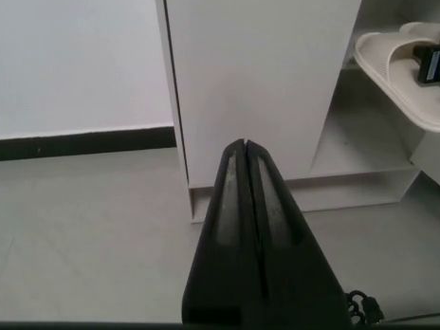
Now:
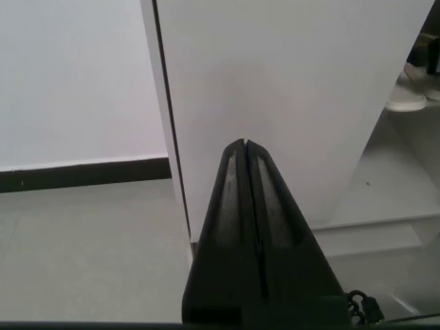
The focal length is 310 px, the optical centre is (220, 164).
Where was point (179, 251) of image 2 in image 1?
[181, 206]
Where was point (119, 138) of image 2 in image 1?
[128, 108]
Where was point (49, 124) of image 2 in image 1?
[67, 94]
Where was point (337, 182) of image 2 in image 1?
[312, 128]
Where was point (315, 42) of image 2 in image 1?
[286, 0]
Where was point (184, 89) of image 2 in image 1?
[189, 38]
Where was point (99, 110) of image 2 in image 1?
[111, 81]
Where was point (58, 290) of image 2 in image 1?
[75, 238]
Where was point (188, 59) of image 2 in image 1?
[192, 12]
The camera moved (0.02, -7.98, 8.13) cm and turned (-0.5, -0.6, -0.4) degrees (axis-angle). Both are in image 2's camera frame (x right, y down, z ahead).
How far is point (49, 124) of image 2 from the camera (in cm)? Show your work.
Match in image 1: (67, 94)
Lens distortion: small
With the camera's turn undone = (67, 94) rotated by (0.5, 0.6, 0.4) degrees = (71, 90)
Shift in y = 90 - 124 = -34 px
Pixels from centre = 90 - 164 = -74 px
Depth = (focal length × move down - pixels from centre × move ahead) / shift = (310 × (-7.98) - (-74) × 8.13) / (-34) = (-2473.8 - (-601.62)) / (-34) = -1872.18 / (-34) = 55.1 cm
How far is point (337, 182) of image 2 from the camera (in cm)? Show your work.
Match in image 1: (312, 128)
Lens distortion: small
With the camera's turn undone = (312, 128) rotated by (0.5, 0.6, 0.4) degrees = (316, 126)
Shift in y = 126 - 182 = -56 px
Pixels from centre = 126 - 164 = -38 px
Depth = (focal length × move down - pixels from centre × move ahead) / shift = (310 × (-7.98) - (-38) × 8.13) / (-56) = (-2473.8 - (-308.94)) / (-56) = -2164.86 / (-56) = 38.7 cm
